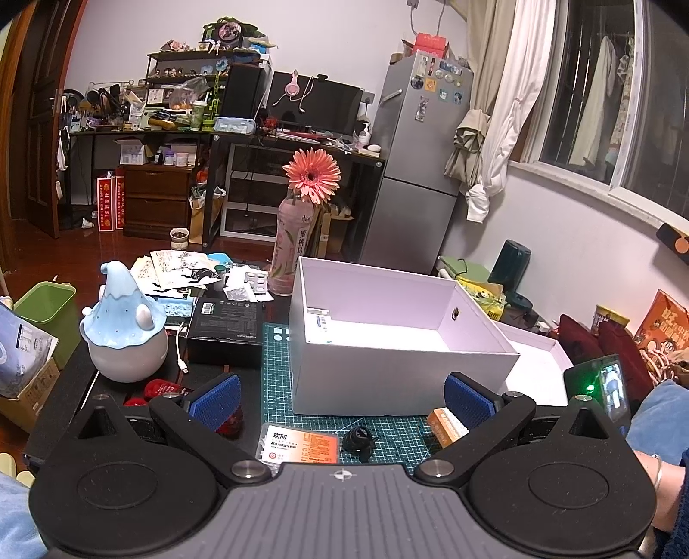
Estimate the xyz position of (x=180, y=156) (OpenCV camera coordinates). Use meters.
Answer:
(-0.990, -0.875, 1.620)

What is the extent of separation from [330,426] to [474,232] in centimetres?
170.3

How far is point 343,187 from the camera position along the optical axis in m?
2.223

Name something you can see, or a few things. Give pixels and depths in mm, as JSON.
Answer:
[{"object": "orange label", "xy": [299, 443], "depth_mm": 296}, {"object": "small black clip", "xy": [358, 440], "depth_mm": 323}]

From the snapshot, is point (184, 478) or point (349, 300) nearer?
point (184, 478)

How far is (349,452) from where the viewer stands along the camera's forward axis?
0.333m

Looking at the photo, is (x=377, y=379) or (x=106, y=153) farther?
(x=106, y=153)

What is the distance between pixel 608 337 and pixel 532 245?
0.855 meters

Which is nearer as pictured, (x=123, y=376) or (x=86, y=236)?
(x=123, y=376)

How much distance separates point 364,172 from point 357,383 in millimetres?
1868

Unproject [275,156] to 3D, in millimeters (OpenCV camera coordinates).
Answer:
(-441, -934, 1895)

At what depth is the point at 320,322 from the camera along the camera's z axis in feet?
1.656

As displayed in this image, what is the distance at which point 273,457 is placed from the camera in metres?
0.274

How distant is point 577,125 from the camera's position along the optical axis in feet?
3.969

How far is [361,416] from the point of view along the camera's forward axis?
38.5cm

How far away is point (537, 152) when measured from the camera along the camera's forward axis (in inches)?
56.26

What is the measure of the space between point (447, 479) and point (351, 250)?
2040 millimetres

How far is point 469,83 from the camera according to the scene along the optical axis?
1433 mm
